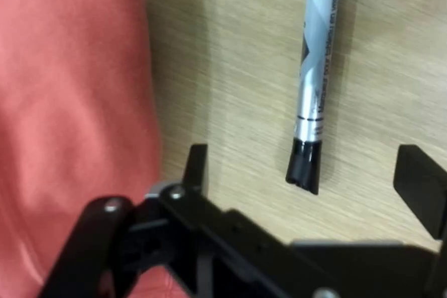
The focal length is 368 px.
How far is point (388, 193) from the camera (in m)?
0.230
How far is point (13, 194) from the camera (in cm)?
19.0
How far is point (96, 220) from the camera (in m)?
0.102
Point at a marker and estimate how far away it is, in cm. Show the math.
Pixel: (314, 62)
Edge pixels: (301, 70), (327, 73)
Size in pixels = sqrt((327 - 301)^2 + (73 - 70)^2) = 26 px
Physical size: about 1.4 cm
Depth = focal length * physical size / size in pixels = 368 * 1.4 / 26 = 19.8 cm
